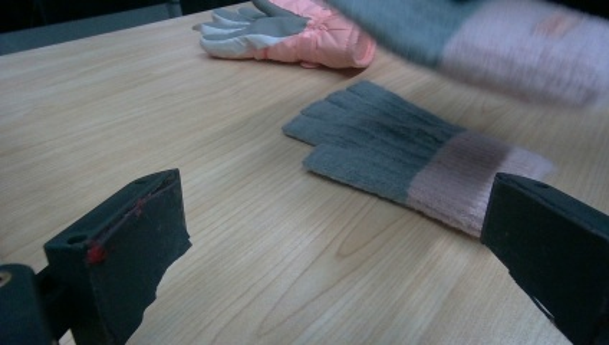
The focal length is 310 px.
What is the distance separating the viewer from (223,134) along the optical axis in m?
0.23

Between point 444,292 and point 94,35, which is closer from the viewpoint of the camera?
point 444,292

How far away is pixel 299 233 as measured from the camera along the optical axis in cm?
16.1

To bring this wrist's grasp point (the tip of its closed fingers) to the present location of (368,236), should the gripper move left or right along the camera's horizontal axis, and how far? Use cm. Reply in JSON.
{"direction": "right", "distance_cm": 2.3}

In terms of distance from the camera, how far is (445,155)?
0.19m

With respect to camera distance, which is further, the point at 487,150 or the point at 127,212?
the point at 487,150

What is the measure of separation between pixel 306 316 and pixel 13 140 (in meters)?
0.26

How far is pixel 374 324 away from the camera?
126mm

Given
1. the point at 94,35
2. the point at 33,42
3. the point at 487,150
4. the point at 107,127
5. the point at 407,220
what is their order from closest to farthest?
the point at 407,220
the point at 487,150
the point at 107,127
the point at 33,42
the point at 94,35

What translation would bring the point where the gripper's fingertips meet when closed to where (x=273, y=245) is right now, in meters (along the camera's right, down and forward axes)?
(-0.025, 0.029, 0.043)

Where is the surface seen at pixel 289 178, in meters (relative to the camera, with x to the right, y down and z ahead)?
(-0.009, 0.004, 0.194)

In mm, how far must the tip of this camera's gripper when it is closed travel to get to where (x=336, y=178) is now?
74

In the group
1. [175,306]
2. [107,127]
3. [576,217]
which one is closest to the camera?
[576,217]

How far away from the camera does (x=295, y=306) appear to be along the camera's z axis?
13.2 centimetres

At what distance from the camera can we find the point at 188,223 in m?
0.17

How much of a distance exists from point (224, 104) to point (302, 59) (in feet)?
0.33

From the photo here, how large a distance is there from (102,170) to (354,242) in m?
0.17

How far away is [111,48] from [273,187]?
347 mm

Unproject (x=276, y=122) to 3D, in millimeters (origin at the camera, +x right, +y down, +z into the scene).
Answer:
(-22, -39, 245)

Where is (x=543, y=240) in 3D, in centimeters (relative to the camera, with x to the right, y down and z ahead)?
(5.5, 1.6, 7.1)

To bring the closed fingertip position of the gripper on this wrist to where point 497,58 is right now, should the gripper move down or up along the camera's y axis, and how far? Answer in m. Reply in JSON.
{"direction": "up", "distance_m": 0.052}

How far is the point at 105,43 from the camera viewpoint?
0.41 meters

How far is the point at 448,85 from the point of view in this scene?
29.4 cm

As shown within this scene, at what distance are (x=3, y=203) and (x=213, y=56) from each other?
0.804ft

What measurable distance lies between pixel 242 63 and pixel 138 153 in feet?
0.55

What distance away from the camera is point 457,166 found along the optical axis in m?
0.18

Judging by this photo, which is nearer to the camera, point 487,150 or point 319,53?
point 487,150
